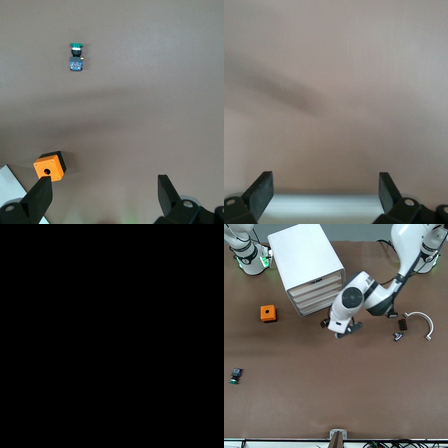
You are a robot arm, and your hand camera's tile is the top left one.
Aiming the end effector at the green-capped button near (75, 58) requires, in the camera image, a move up.
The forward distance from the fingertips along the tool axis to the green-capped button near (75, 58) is 39.7 cm.
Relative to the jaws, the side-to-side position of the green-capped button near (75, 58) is 10.8 cm left.
